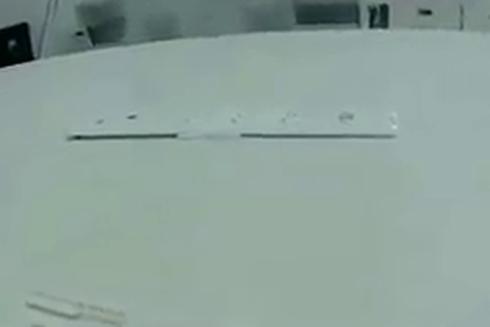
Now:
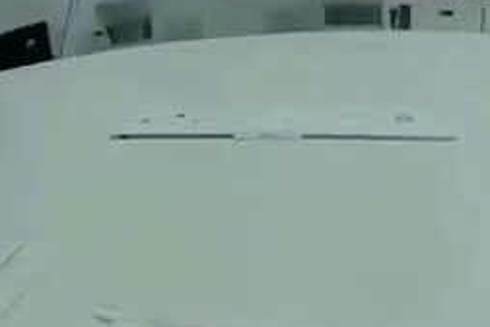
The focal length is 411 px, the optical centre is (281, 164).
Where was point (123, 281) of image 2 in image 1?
[59, 273]
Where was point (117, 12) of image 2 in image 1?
[98, 13]
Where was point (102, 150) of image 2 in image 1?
[65, 151]
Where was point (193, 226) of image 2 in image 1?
[130, 222]
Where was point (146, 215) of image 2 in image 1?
[90, 211]
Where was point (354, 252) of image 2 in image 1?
[277, 247]
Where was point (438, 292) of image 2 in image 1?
[355, 290]
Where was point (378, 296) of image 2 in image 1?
[292, 292]
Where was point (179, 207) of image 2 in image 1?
[120, 203]
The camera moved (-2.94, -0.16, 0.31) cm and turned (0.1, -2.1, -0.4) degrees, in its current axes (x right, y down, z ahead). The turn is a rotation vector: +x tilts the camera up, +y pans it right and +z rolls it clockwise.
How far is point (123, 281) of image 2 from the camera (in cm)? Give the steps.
Same point in image 1: (59, 273)
Lens distortion: too large to triangulate
Depth ≈ 17.9 cm
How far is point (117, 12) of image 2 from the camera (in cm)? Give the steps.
Same point in image 1: (98, 13)
Lens distortion: too large to triangulate
Depth ≈ 219.1 cm
